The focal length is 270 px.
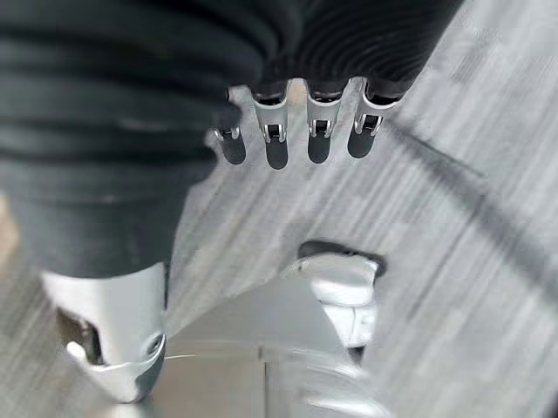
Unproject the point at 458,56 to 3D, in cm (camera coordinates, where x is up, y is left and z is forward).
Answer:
(33.5, -38.9, 54.9)

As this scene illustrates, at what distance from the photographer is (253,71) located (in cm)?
6.1

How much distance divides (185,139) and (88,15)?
22mm

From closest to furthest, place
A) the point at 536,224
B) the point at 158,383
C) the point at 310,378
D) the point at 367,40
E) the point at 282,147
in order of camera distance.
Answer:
the point at 367,40 → the point at 158,383 → the point at 310,378 → the point at 282,147 → the point at 536,224

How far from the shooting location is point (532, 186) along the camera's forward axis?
0.539m

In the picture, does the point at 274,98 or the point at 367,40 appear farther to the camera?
the point at 274,98

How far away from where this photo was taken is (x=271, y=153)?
7.55 inches

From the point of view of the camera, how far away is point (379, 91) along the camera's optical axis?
0.113 m

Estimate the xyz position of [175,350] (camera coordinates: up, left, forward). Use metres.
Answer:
(-0.073, 0.051, 0.156)

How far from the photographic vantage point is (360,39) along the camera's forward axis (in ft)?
0.218

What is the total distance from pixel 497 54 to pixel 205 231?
2.310 feet

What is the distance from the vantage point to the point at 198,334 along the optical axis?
17.7 cm

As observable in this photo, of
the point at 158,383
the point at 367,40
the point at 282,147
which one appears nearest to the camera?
the point at 367,40

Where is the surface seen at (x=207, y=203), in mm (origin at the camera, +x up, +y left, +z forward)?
(43, 134, 626)

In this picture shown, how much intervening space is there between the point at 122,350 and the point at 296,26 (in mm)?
89

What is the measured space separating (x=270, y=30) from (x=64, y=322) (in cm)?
7.8

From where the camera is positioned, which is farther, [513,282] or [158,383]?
[513,282]

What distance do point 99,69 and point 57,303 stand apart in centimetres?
5.2

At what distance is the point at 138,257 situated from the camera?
0.060 meters

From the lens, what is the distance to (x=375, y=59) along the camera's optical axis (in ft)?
0.251

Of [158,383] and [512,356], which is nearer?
[158,383]

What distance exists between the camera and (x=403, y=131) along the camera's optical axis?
568mm

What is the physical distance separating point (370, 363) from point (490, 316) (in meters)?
0.261
